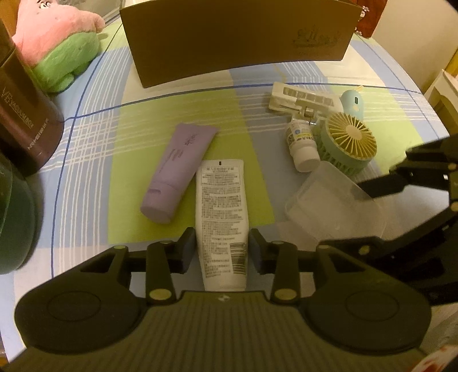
Which side of the frame, left or right, would you cut away to lose the white tube at (221, 218) while keeping the white clip?
Left.
To widen the gap between the lilac tube at (179, 174) and the green handheld fan, which way in the picture should the lilac tube at (179, 174) be slid, right or left?
Left.
To keep a tool well away from the lilac tube at (179, 174), on which side of the white clip should it wait, right or left in the image?
Right.
